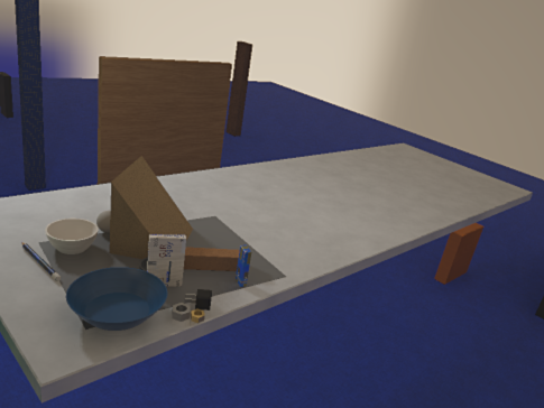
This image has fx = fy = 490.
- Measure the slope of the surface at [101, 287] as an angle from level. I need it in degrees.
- 50°
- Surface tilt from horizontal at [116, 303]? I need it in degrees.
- 0°
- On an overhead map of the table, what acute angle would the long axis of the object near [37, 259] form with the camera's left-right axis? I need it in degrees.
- 44°
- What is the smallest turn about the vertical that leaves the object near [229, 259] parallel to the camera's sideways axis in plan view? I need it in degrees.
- 10°
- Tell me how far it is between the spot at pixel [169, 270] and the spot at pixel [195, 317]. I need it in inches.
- 4 inches
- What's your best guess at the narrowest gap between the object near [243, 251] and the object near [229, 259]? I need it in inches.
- 1 inch
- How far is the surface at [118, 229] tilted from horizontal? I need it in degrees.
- 90°
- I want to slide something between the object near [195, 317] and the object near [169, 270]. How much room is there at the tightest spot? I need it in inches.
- 3 inches
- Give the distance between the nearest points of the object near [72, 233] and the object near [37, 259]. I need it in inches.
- 1 inch
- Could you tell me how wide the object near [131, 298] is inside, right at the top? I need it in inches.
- 5 inches
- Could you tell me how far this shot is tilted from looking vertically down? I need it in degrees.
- 67°
